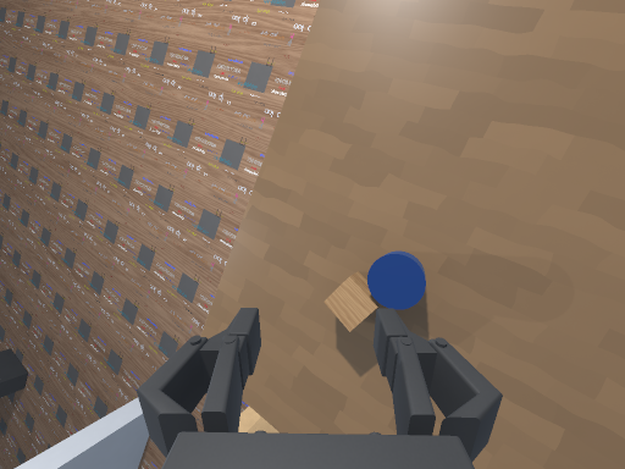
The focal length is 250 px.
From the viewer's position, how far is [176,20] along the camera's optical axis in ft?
4.165

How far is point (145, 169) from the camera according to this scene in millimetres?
1363

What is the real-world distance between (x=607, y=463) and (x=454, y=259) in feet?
0.553

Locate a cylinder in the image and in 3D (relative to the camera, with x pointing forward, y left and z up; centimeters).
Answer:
(397, 280), at (19.9, -6.7, -3.6)

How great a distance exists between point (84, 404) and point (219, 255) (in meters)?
1.465

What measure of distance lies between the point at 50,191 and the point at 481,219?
2.510 meters

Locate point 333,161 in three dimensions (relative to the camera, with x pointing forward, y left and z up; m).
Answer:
(0.258, -0.022, 0.074)

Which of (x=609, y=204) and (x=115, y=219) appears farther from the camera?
(x=115, y=219)

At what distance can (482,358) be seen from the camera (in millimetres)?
208

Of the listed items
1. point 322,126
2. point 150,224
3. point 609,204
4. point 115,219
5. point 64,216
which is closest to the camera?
point 609,204

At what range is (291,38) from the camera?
3.328 feet

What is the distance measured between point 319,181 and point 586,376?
0.260 meters

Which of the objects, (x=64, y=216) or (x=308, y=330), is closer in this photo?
(x=308, y=330)

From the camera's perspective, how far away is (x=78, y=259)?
1621 mm

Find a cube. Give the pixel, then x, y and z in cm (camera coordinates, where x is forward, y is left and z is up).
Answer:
(352, 301), at (21.6, -3.4, -5.7)

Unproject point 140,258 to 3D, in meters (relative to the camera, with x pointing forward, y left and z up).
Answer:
(1.380, 0.933, -0.130)

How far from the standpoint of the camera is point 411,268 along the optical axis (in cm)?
19.5

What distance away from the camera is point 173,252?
1.280 meters

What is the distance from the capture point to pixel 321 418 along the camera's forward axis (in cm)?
26.4
